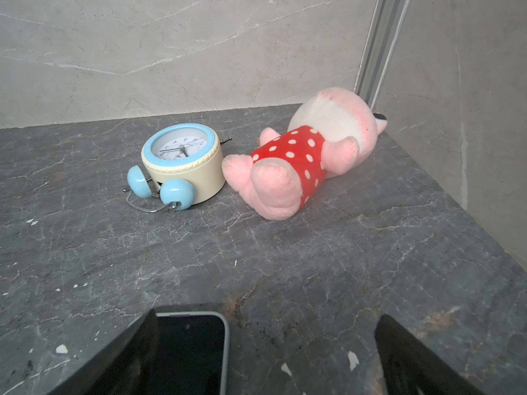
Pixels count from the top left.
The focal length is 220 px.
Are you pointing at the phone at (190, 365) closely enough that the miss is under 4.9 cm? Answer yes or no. No.
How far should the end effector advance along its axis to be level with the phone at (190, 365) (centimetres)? 2.5
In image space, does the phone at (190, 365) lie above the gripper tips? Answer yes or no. No.
